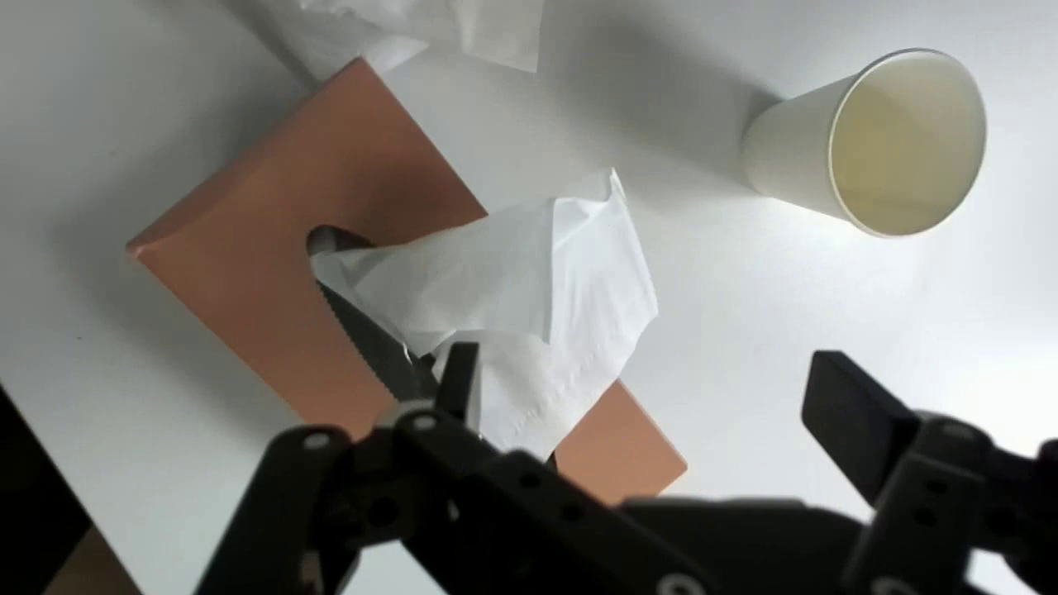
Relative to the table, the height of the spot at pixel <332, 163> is 0.121 m.
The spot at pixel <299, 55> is 0.017 m above the table.
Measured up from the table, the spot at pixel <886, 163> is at 0.059 m.
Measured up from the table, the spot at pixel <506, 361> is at 0.140 m.
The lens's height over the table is 0.370 m.
